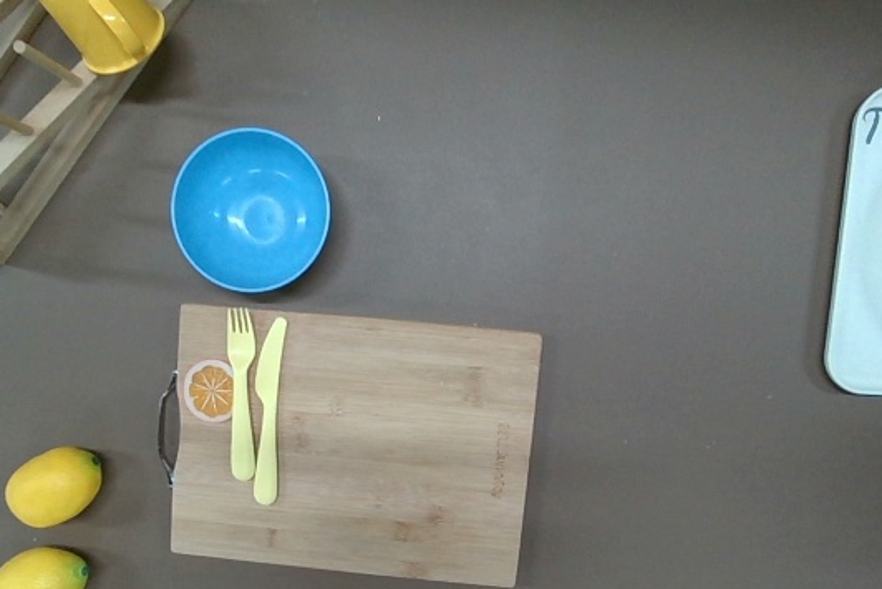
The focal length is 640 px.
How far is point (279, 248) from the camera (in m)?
0.574
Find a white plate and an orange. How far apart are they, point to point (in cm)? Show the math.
White plate: pixel (876, 340), depth ≈ 56.5 cm
Orange: pixel (208, 382), depth ≈ 58.7 cm
Gap across the image ≈ 59.9 cm
Depth gap = 58.7 - 56.5 = 2.2 cm
Distance = √(gap across the image² + depth gap²) = √(59.9² + 2.2²) = 59.9 cm
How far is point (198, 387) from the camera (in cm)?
58.9
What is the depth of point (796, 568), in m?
0.592
